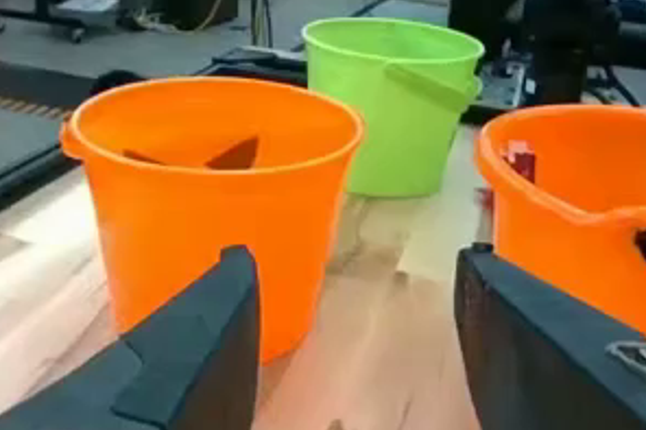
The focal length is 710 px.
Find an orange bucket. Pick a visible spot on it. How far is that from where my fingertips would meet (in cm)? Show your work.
Where the fingertips would meet: pixel (362, 278), depth ≈ 11.0 cm
Orange bucket: pixel (162, 127), depth ≈ 41.7 cm
Ahead = object depth - fingertip depth = 41.7 - 11.0 = 30.7 cm
Right of the fingertips ≈ -8.9 cm
Down from the fingertips ≈ -3.5 cm
Straight-line distance = √(ahead² + right² + down²) = √(30.7² + (-8.9)² + (-3.5)²) = 32.2 cm
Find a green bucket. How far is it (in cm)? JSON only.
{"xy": [389, 64], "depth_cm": 51.0}
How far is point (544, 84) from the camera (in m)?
0.706
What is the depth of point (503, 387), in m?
0.087
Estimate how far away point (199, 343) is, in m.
0.074
